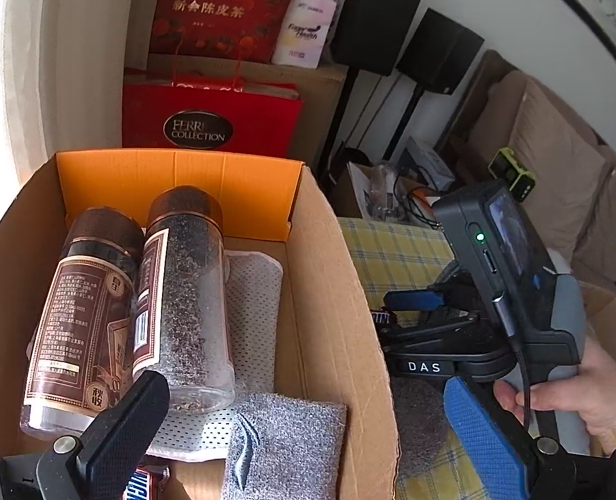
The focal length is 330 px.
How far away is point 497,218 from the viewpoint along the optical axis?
0.515 ft

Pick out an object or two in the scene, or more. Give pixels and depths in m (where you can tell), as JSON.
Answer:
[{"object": "sofa", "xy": [577, 186], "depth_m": 0.879}, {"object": "white mesh cloth", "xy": [250, 309]}, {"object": "grey wristband", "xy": [282, 460], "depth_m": 0.168}, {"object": "box", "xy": [336, 320], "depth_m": 0.224}]

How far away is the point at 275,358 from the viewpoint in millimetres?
252

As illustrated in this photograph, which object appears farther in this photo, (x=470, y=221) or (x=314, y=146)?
(x=314, y=146)

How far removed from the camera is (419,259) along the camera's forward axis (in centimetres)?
40.6

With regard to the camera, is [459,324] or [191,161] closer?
[459,324]

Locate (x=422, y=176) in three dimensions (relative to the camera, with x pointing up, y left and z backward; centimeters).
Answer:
(23.9, -36.2, -99.2)

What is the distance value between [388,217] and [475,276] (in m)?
0.537

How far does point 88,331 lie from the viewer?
15.5 centimetres

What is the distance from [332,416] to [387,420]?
38 mm

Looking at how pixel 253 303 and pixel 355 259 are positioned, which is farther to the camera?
pixel 355 259

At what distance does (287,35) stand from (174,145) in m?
0.302

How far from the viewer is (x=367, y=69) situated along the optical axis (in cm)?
67.7

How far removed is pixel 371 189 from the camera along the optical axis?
2.421 feet

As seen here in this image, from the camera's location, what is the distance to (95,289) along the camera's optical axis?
0.172m

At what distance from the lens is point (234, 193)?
0.972 feet

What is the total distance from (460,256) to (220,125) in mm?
467

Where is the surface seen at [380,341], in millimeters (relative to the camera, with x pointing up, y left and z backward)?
(-64, -52, -223)
